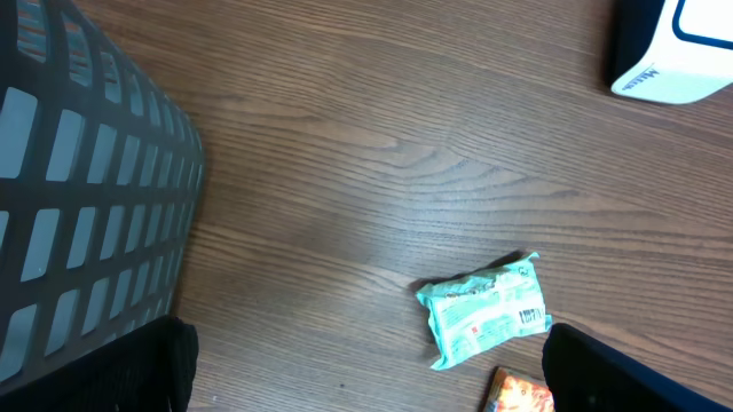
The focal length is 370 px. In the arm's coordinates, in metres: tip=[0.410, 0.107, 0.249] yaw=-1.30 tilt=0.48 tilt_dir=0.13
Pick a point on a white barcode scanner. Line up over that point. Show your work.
White barcode scanner: pixel (672, 62)
Spot straight below the gripper: (346, 248)
Error right in the picture ≈ 0.267 m
Error up in the picture ≈ 0.162 m
Picture right, in the arm's axes = (cos(yaw), sin(yaw)) = (cos(-1.30), sin(-1.30)) = (0.267, -0.964)
Picture up, in the arm's axes = (-sin(yaw), cos(yaw)) = (0.964, 0.267)
Move = error right × picture right + error up × picture up = 0.267 × (0.267, -0.964) + 0.162 × (0.964, 0.267) = (0.227, -0.214) m
Target = tip + move = (0.410, 0.107) + (0.227, -0.214) = (0.637, -0.107) m
Distance to move = √(0.227² + (-0.214)²) = 0.312 m
Lined up already (within 0.02 m)? 0.312 ≥ 0.02, so no
